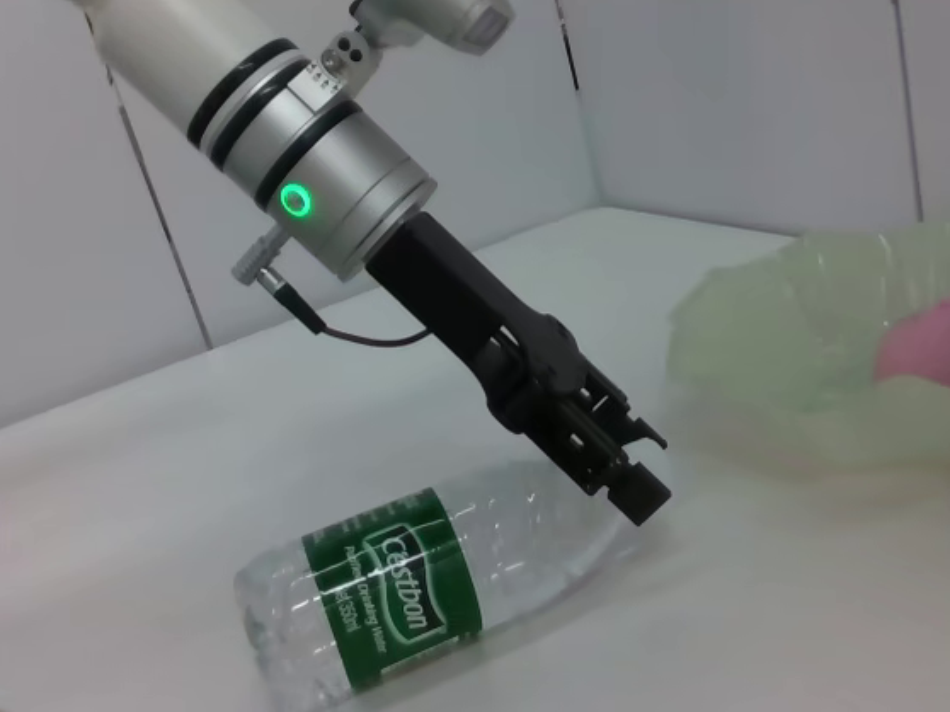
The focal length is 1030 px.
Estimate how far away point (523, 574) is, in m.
0.412
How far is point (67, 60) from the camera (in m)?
0.805
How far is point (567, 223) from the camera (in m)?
1.012
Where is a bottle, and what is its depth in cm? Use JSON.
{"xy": [378, 591], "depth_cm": 38.2}
